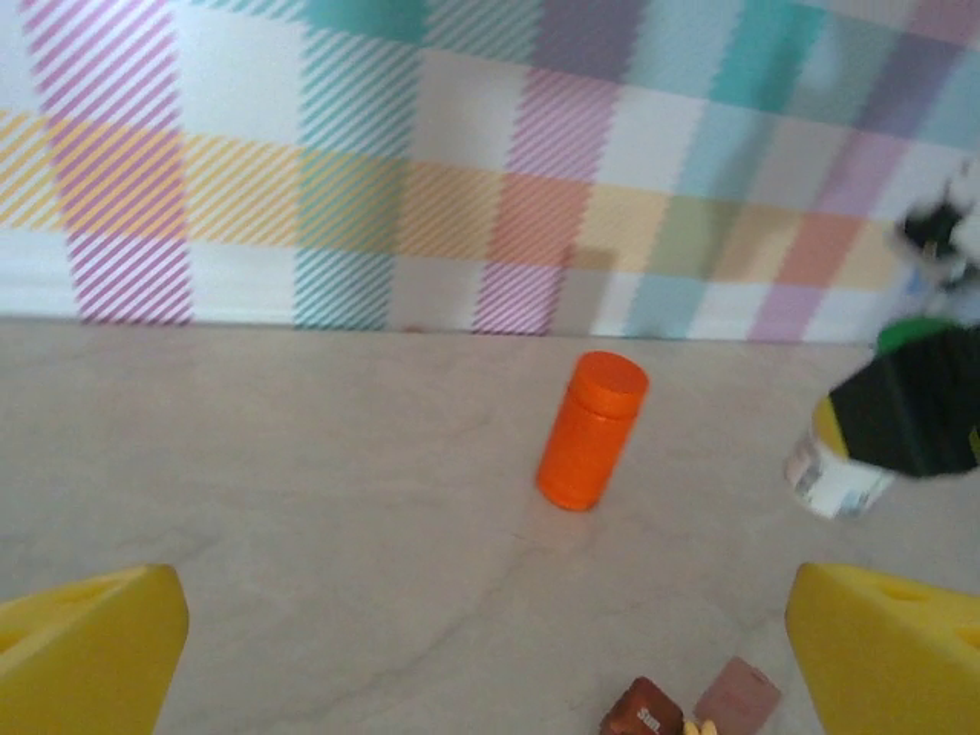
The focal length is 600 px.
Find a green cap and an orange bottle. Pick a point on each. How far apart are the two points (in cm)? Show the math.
Green cap: pixel (913, 331), depth ≈ 28.7 cm
Orange bottle: pixel (591, 429), depth ≈ 39.8 cm
Offset across the image ≈ 14.7 cm
Depth offset = 39.8 - 28.7 = 11.1 cm
Distance = √(offset across the image² + depth offset²) = √(14.7² + 11.1²) = 18.4 cm
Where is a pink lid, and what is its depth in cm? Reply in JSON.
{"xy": [740, 697], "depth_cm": 30.3}
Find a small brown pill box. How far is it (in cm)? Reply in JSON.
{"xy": [643, 711], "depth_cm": 30.3}
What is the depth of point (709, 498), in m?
0.484
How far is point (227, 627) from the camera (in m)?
0.318
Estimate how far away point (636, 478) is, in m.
0.485
